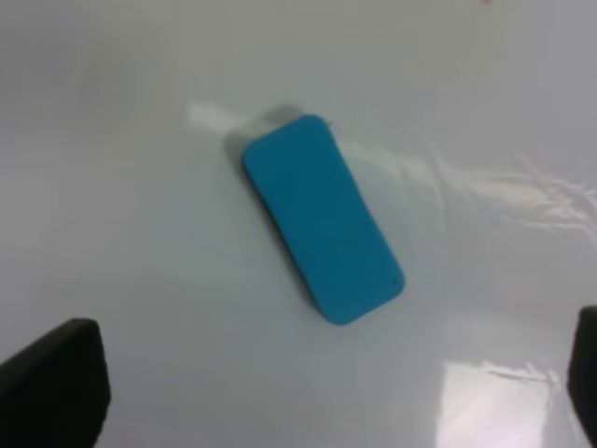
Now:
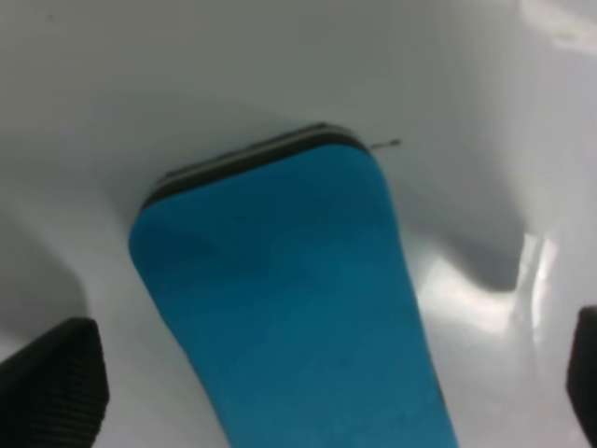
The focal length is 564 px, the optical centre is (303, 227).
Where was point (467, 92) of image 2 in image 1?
[333, 119]
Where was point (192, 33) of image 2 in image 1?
[231, 114]
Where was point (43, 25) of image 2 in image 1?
[180, 119]
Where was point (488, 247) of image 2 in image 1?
[360, 179]
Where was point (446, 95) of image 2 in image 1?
[326, 121]
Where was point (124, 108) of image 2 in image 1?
[210, 144]
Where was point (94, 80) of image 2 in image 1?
[199, 135]
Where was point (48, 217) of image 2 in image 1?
[186, 190]
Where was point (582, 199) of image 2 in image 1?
[391, 153]
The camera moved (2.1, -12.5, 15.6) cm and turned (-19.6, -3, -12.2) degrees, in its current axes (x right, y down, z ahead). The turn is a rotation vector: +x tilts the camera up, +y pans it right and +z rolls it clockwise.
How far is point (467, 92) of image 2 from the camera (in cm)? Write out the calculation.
Match in image 1: (333, 119)
Lens distortion: small
With the camera's turn undone = (333, 119) rotated by (19.6, 3, 12.2) degrees = (417, -90)
Parallax in y = -90 - 92 = -182 px
Pixels from centre = -90 - 227 = -317 px
Depth = (focal length * move down - pixels from centre * move ahead) / parallax = (564 * (-12.5) - (-317) * 15.6) / (-182) = (-7050 - (-4945.2)) / (-182) = -2104.8 / (-182) = 11.6 cm
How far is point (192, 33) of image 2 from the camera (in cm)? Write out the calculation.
Match in image 1: (231, 114)
Lens distortion: small
With the camera's turn undone = (231, 114) rotated by (19.6, 3, 12.2) degrees = (304, -120)
Parallax in y = -120 - 33 = -153 px
Pixels from centre = -120 - 227 = -347 px
Depth = (focal length * move down - pixels from centre * move ahead) / parallax = (564 * (-12.5) - (-347) * 15.6) / (-153) = (-7050 - (-5413.2)) / (-153) = -1636.8 / (-153) = 10.7 cm
